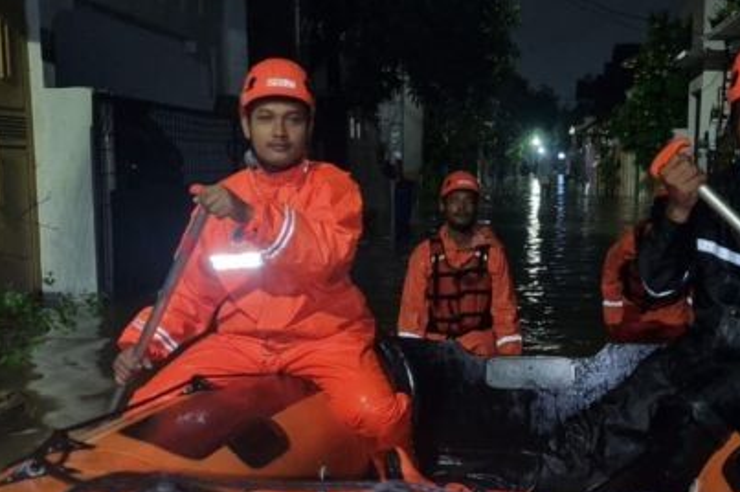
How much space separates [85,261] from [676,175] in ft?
29.2

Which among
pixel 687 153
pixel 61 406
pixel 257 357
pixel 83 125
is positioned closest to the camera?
pixel 687 153

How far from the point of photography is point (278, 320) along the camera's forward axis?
4.06m

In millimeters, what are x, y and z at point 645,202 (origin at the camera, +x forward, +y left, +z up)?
(39711, -10644, 1688)

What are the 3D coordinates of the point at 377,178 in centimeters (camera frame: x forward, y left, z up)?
(3155, -26, 197)

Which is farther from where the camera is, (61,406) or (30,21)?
(30,21)

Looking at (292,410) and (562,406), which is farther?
(562,406)

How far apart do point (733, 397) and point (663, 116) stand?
34.7m

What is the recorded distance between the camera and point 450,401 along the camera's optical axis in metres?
4.74

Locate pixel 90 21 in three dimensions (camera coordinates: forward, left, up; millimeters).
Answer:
(13358, 3326, 2689)

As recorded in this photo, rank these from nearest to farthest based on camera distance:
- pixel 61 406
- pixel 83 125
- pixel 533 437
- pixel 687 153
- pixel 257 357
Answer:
pixel 687 153 → pixel 257 357 → pixel 533 437 → pixel 61 406 → pixel 83 125

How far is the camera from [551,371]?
466cm

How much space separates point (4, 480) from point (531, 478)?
1.92 metres

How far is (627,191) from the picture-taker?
49.7 m

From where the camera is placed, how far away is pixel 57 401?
728 centimetres

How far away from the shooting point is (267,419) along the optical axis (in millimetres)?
3455

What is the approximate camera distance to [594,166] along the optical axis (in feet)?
250

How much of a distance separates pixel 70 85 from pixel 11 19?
2.25m

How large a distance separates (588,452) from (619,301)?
2.93 meters

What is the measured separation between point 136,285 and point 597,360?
8387mm

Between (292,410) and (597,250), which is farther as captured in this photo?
(597,250)

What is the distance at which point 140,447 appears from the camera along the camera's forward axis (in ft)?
9.93

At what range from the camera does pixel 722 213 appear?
3.27 metres
